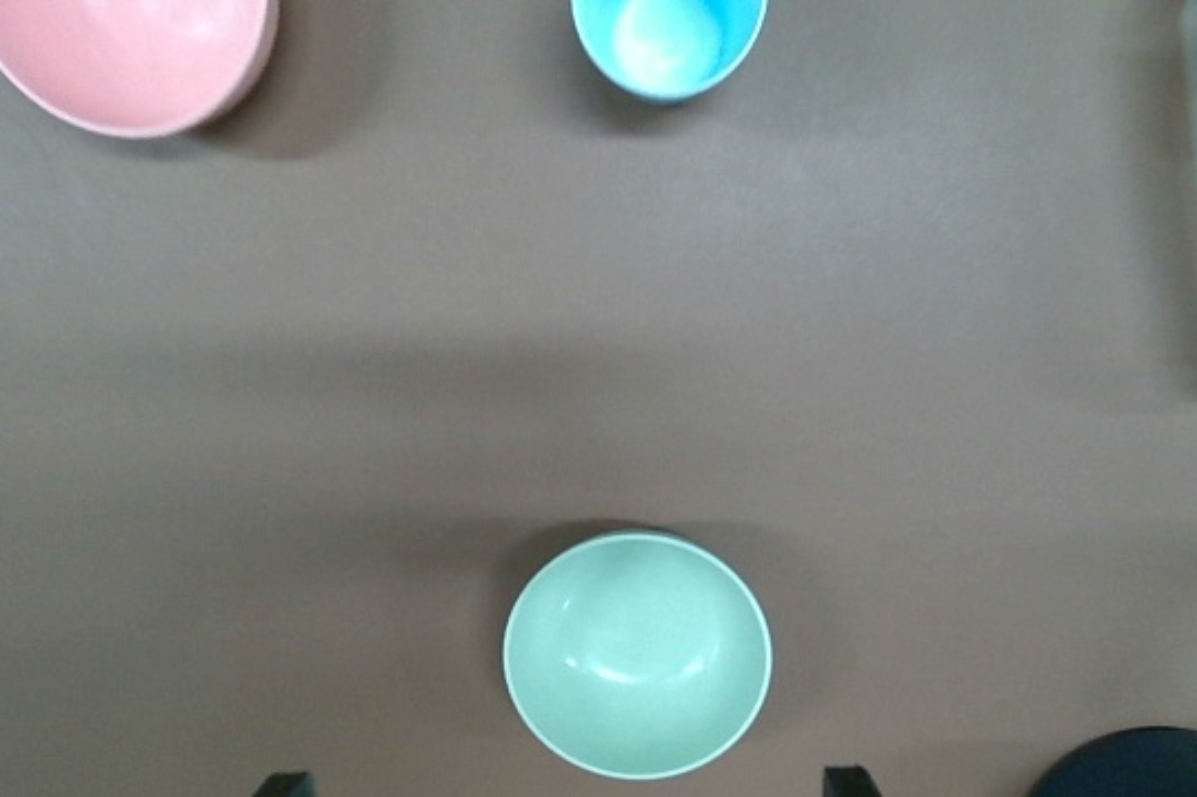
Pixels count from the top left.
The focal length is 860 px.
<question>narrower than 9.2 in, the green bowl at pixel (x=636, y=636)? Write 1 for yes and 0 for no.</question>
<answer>1</answer>
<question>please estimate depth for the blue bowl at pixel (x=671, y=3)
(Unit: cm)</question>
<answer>Close to 40.1 cm.</answer>
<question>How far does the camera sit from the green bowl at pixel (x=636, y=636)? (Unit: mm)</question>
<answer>The camera is 479 mm from the green bowl at pixel (x=636, y=636).</answer>
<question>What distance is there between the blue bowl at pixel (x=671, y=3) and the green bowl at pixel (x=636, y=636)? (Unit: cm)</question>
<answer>Around 32.2 cm.</answer>
